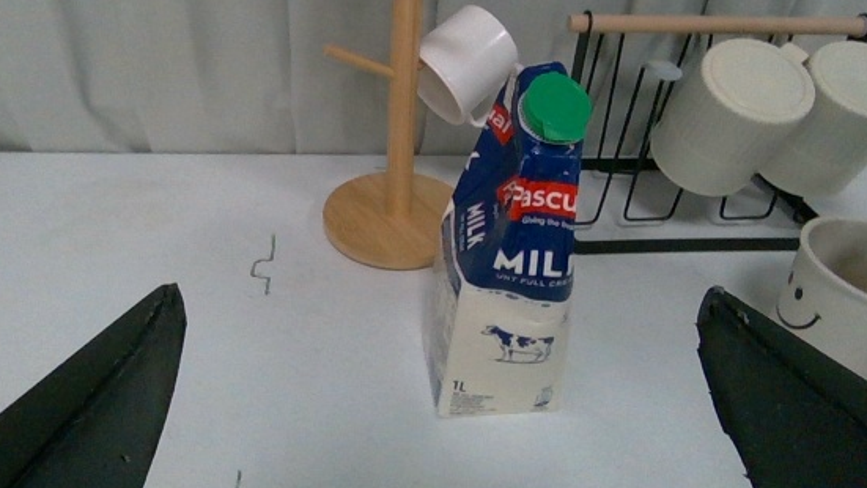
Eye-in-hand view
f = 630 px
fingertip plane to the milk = 15.5 cm
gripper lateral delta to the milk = 5.7 cm right
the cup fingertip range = 36.5 cm
